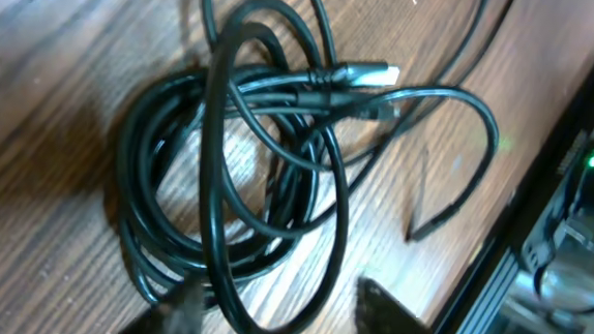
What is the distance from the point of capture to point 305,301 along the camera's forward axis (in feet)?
0.61

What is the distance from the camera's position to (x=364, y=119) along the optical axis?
0.17 metres

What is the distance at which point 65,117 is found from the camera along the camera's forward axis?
0.10m

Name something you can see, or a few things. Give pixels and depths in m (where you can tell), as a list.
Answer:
- green light (591,161): 0.290 m
- coil (233,173)
- silver-tipped plug (372,73): 0.148 m
- black base rail (521,210): 0.302 m

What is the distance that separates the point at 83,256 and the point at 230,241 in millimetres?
56

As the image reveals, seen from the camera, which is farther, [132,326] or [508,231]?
[508,231]

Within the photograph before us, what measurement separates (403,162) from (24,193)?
18.0cm

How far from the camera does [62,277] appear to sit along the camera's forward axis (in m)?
0.11

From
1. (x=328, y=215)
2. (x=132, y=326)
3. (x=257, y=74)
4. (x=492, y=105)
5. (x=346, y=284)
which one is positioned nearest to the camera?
(x=132, y=326)

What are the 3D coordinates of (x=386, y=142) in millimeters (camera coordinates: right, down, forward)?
(49, -14, 186)

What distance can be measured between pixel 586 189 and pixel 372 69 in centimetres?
25.6

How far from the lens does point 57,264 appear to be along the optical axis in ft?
0.36

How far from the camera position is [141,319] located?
6.4 centimetres

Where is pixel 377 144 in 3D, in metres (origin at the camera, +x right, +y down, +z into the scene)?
(0.043, -0.012, 0.185)

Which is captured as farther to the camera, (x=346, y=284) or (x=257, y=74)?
(x=346, y=284)

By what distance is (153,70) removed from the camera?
0.11 meters

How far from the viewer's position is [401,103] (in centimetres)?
18.7

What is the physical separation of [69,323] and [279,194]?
0.09 m
